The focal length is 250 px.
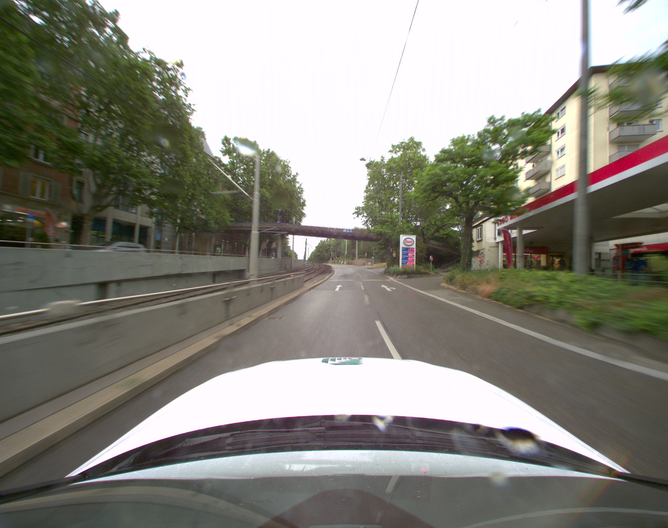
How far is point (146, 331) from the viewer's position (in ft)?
12.3

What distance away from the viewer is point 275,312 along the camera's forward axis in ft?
26.2

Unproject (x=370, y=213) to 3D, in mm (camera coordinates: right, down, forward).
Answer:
(4938, -7363, 38283)

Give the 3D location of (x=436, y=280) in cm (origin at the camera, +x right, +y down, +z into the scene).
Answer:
(874, 162, 2221)

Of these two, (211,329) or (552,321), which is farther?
(552,321)

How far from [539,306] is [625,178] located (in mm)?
8587

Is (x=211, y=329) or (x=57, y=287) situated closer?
(x=211, y=329)

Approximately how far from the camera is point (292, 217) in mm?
59174

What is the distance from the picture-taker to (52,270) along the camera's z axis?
9.59 metres

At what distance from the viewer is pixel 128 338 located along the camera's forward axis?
346cm

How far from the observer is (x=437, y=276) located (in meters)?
27.3

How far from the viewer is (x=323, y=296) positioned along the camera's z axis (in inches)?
478

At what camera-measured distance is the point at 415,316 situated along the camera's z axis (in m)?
7.38

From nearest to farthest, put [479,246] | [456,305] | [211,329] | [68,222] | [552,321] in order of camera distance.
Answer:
[211,329] < [552,321] < [456,305] < [68,222] < [479,246]

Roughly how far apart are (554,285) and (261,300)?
9.15 metres

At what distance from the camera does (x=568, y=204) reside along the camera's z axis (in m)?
15.2

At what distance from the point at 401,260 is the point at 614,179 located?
18.1 metres

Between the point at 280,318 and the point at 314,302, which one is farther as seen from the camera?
the point at 314,302

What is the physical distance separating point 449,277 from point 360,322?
12.9m

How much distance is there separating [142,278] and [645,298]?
62.5 feet

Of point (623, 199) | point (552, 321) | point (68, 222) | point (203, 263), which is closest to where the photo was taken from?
point (552, 321)

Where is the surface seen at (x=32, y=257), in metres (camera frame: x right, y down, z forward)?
(-11.00, -0.19, 8.97)

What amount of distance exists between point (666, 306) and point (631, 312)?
0.42 metres
